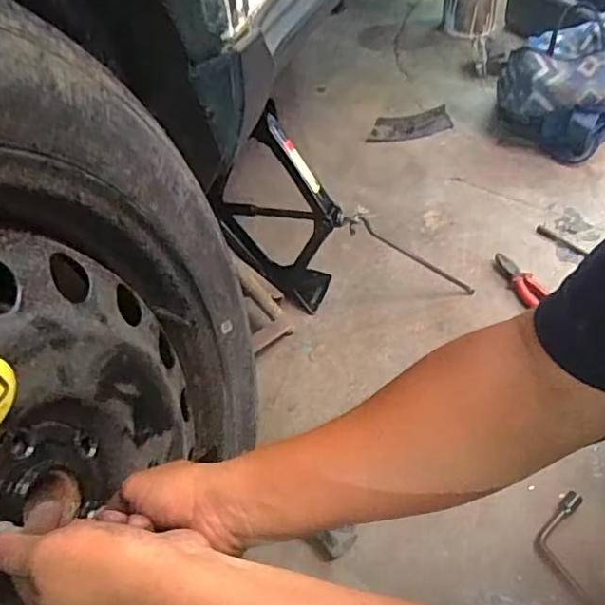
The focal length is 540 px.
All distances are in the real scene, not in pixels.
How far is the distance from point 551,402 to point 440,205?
0.985m

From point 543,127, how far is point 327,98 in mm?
582

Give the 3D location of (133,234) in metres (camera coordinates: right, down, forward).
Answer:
(-0.140, -0.050, 0.517)

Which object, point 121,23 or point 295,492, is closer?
point 295,492

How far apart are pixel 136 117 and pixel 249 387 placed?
314mm

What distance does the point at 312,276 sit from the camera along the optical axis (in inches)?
43.67

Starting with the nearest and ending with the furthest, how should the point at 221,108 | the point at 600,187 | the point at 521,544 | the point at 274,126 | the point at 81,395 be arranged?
the point at 81,395, the point at 221,108, the point at 521,544, the point at 274,126, the point at 600,187

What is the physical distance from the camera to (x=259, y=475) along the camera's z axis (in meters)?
0.385

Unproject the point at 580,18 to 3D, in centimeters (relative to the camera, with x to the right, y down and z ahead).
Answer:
(69.1, -67.1, 141.7)

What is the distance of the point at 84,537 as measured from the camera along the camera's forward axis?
0.327 metres

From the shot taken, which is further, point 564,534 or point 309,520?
point 564,534

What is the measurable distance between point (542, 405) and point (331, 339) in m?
0.705

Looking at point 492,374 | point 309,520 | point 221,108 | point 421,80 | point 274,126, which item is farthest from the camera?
point 421,80

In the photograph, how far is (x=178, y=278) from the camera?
22.66 inches

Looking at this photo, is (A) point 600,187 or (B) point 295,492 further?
(A) point 600,187

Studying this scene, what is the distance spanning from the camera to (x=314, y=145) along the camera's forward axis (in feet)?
4.734

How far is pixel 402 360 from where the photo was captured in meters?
0.957

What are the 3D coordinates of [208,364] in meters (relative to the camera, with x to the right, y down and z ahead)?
(-0.103, 0.077, 0.638)

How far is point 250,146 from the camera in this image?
127.6cm

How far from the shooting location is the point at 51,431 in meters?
0.448

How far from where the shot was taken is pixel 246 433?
68.0 cm

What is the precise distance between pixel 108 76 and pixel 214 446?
14.82 inches

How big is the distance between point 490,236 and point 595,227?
224 millimetres
